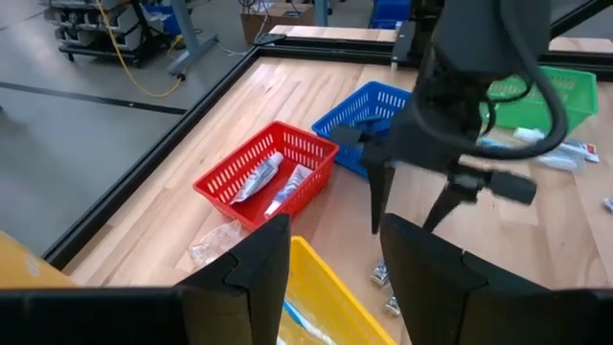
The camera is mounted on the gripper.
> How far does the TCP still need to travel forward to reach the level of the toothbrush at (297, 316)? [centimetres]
That'd be 11.3 centimetres.
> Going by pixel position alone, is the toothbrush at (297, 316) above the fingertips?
Nope.
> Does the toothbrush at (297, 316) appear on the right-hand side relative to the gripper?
nope
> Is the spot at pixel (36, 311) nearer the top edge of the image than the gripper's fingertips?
Nope.
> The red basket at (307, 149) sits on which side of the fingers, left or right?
Looks like left.
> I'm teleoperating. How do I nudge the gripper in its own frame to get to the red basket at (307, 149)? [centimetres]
It's 1.3 centimetres to the left, 5.5 centimetres down and 30.8 centimetres forward in the gripper's frame.
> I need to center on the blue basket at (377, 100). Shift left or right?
It's right for the blue basket at (377, 100).
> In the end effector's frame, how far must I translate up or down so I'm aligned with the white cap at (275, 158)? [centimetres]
In the tool frame, the vertical correction needed to align with the white cap at (275, 158) is 7.0 centimetres down.
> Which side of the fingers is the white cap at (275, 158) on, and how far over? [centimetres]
From here, 5.8 centimetres to the left.
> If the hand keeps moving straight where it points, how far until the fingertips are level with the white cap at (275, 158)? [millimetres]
Close to 316 millimetres.
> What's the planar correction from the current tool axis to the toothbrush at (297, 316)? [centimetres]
To center the toothbrush at (297, 316) on the tool axis, the gripper moves 2.1 centimetres to the left and 15.0 centimetres down.
